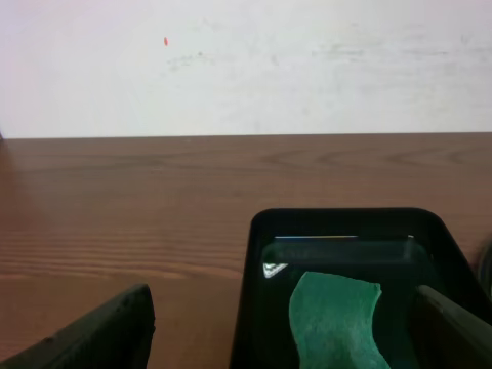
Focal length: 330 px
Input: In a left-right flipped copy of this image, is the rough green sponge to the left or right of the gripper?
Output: left
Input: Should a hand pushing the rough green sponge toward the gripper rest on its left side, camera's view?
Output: no
